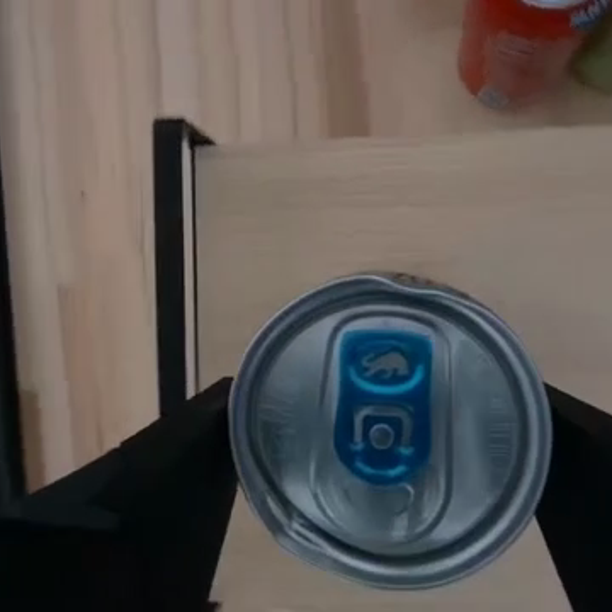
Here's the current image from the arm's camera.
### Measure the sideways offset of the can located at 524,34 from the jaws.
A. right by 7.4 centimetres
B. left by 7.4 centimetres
A.

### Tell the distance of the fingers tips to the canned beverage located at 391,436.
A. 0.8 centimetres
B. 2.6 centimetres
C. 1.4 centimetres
B.

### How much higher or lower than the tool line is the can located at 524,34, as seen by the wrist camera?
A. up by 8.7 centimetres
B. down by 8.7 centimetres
A.

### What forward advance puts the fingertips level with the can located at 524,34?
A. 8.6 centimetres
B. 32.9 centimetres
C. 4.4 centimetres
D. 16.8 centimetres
D.

